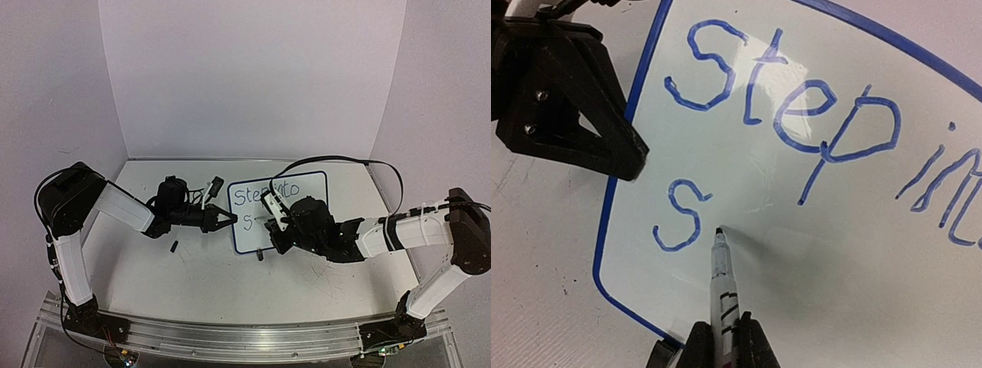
Find the distance between point (958, 101) and the marker at (722, 274).
approx. 114 millimetres
depth of point (958, 101)
approx. 94 millimetres
How far is the marker at (722, 274) from where the picture was taken?
approx. 108 millimetres
camera to point (566, 69) distance pls
approx. 117 millimetres
Which object has the greater depth, point (548, 222) or point (900, 135)?
point (548, 222)
Estimate how far from the lens point (524, 92) is.
approx. 117 millimetres
Let me know the depth of point (747, 98).
approx. 119 millimetres
How far off is point (530, 26) from whoever took this picture?
approx. 108 millimetres
